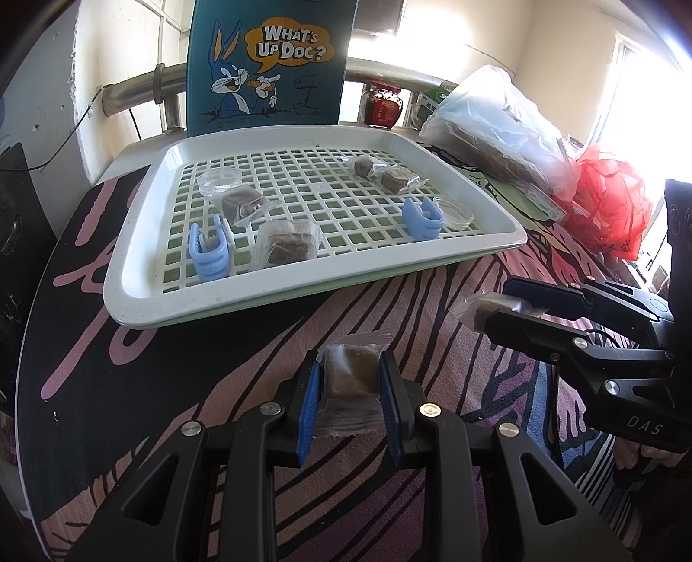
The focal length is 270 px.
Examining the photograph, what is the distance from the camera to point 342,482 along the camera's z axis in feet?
0.309

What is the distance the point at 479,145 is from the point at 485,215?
0.239 meters

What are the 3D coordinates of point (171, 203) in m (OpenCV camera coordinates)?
(-0.152, -0.075, 0.184)

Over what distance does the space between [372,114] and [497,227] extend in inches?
15.60

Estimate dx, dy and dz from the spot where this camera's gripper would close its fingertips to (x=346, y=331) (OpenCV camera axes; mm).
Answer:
(-1, -12, 17)

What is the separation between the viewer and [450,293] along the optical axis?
0.181 meters

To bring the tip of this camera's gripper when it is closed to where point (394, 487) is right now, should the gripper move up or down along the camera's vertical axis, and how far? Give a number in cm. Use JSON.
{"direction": "down", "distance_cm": 5.5}

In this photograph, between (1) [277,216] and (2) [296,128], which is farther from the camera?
(2) [296,128]

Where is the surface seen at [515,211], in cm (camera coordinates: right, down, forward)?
(23.9, -11.2, 31.2)

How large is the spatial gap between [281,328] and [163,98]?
1.603ft

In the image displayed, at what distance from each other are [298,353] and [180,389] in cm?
6.6

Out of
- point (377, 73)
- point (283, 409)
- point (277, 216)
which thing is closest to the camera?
point (283, 409)

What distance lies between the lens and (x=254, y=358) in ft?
0.417

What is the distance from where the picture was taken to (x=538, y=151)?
343mm

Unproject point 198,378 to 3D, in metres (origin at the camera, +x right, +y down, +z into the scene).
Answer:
(-0.075, 0.044, 0.113)

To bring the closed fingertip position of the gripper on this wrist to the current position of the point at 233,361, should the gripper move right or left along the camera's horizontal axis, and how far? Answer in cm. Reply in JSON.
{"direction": "left", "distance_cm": 5.8}

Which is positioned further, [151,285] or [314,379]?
[151,285]

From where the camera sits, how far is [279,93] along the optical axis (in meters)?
0.328

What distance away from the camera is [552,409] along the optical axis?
0.417ft

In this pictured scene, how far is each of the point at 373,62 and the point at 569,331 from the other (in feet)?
2.021

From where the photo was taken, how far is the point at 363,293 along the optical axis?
0.551 feet

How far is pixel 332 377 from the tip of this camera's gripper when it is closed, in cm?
2.6

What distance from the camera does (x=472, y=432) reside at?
0.228 ft

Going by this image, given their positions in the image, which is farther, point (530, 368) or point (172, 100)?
point (172, 100)

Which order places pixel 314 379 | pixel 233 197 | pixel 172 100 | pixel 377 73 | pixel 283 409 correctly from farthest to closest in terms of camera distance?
pixel 377 73 > pixel 172 100 > pixel 233 197 > pixel 314 379 > pixel 283 409

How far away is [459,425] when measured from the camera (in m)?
0.068

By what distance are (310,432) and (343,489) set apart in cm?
4.2
